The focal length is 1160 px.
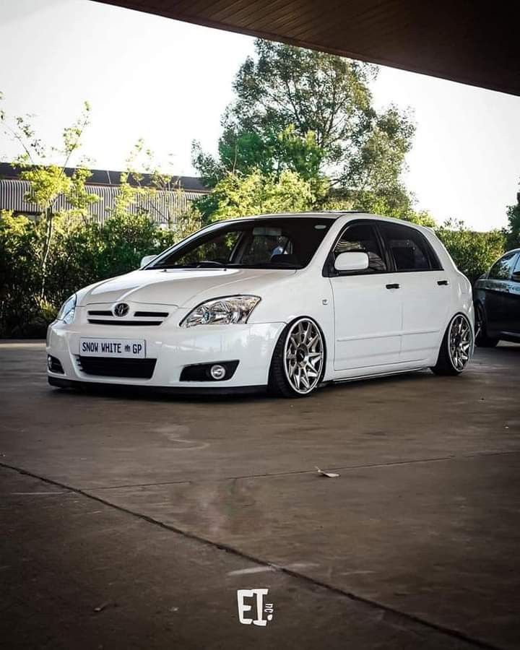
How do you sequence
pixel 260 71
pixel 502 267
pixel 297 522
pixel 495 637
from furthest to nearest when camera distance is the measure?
pixel 260 71 > pixel 502 267 > pixel 297 522 > pixel 495 637

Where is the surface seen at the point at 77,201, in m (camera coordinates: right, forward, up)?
(-4.76, 30.33, 3.23)

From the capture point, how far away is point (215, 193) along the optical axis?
3497 centimetres

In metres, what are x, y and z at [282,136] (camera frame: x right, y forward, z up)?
(0.97, 51.06, 8.30)

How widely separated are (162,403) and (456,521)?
4284mm

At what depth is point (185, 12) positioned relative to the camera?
13906 millimetres

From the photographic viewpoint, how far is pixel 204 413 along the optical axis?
8.14 metres

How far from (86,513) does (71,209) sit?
2705cm

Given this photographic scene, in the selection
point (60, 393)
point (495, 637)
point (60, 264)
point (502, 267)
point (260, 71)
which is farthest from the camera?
point (260, 71)

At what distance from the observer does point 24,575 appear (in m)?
3.78

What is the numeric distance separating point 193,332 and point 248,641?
5.46m

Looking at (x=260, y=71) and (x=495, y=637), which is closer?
(x=495, y=637)

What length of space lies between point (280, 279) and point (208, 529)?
4708 mm

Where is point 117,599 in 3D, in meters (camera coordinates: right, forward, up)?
(-0.43, 3.50, -0.83)

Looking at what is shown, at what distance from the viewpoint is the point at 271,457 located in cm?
628

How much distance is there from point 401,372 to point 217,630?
24.5ft

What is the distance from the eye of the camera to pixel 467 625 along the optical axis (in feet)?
10.8

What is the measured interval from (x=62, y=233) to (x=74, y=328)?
11.4 m

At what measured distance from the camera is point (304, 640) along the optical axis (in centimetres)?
313

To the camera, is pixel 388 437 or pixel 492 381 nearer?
pixel 388 437

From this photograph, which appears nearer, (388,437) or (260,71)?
(388,437)

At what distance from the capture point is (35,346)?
15.0m

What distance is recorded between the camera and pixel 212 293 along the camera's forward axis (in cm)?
873
